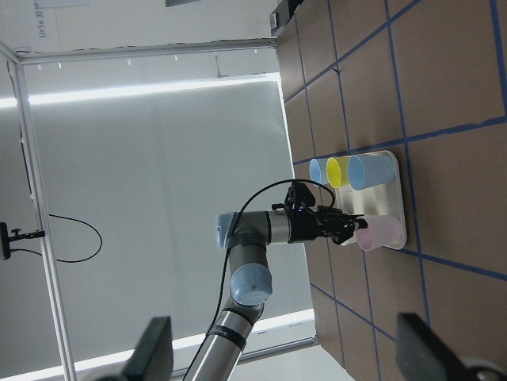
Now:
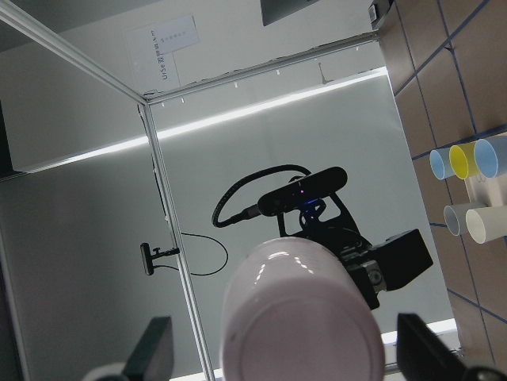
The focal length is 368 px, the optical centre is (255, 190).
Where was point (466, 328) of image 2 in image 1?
[322, 317]
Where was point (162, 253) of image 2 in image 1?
[23, 235]
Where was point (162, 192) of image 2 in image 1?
[29, 166]
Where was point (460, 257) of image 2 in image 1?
[324, 255]
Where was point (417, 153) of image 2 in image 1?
[298, 159]
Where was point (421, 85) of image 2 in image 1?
[309, 97]
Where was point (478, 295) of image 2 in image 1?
[335, 289]
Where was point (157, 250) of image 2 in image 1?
[16, 231]
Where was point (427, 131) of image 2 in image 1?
[309, 140]
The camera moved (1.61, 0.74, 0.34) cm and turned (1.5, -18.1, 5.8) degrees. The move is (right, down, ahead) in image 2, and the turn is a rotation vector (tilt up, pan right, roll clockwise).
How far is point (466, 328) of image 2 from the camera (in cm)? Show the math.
Same point in image 1: (322, 317)
Lens distortion: small
With the camera's turn undone = (322, 317) rotated by (-1.5, 18.1, -5.8) degrees = (471, 330)
Shift in x = 471 - 466 = 5 px, too small to triangulate
Depth by eye ≈ 121.1 cm
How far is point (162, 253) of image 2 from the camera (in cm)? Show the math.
Same point in image 1: (23, 235)
Lens distortion: small
With the camera's turn undone = (23, 235) rotated by (-1.5, 18.1, -5.8) degrees = (167, 254)
Shift in x = 167 - 162 = 5 px, too small to triangulate
Depth by eye ≈ 143.8 cm
